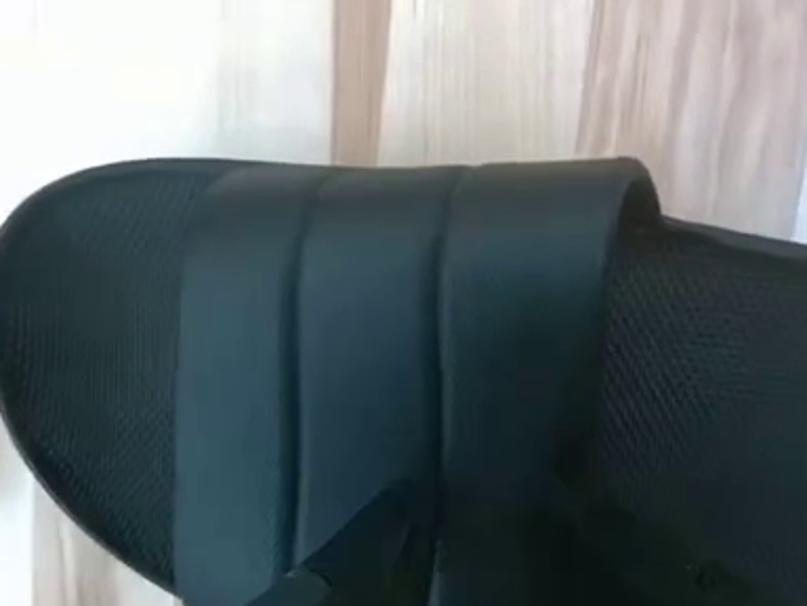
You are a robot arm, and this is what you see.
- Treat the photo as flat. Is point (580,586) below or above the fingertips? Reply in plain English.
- Point (580,586) appears below the fingertips in the photo.
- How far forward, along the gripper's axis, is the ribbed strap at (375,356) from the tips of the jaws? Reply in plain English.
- The forward offset of the ribbed strap at (375,356) from the gripper's fingertips along the approach axis is 0.8 cm.
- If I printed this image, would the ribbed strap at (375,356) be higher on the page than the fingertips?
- Yes.
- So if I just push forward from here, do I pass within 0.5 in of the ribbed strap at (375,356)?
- No
